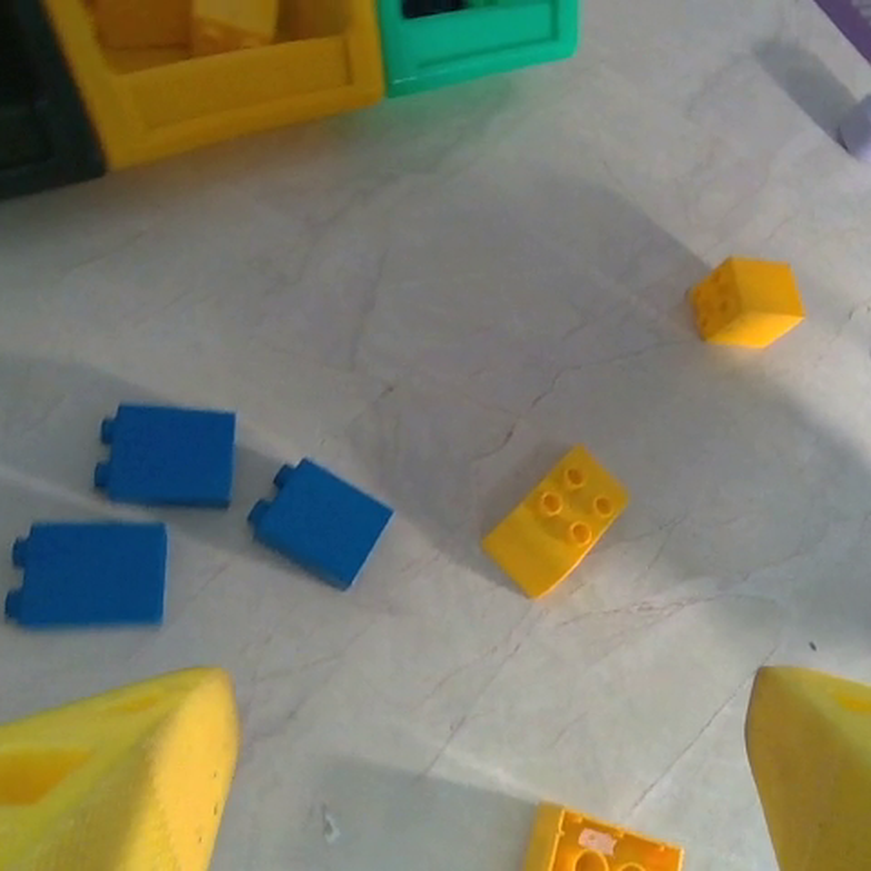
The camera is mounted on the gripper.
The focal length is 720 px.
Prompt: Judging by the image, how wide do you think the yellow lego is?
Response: 31 mm.

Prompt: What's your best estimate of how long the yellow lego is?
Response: 60 mm.

